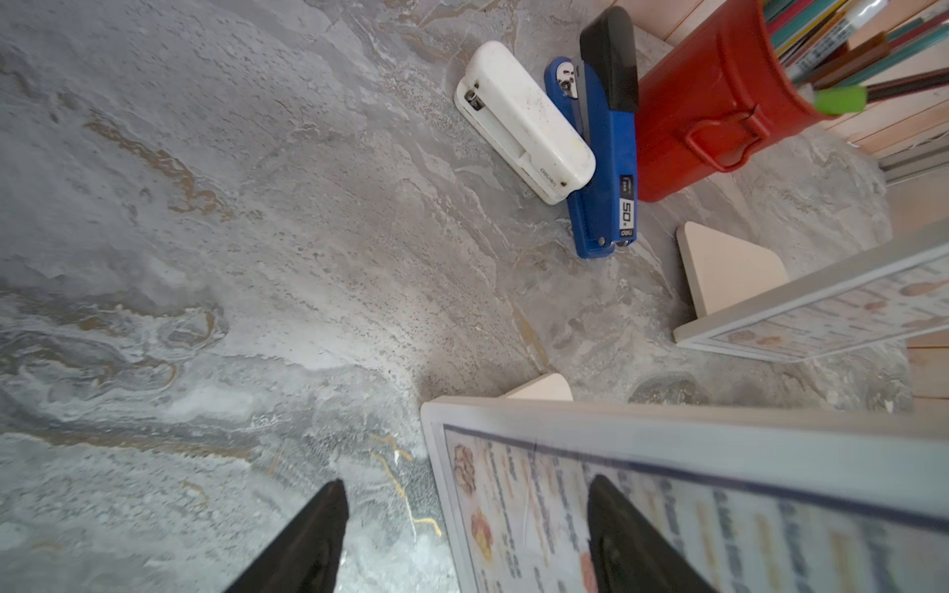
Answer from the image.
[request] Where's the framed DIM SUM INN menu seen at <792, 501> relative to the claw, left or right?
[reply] right
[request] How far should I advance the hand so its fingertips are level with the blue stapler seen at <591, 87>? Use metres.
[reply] 0.204
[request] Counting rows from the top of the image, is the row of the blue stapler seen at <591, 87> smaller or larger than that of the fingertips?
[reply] smaller
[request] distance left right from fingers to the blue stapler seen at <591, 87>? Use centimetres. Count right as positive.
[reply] +8.6
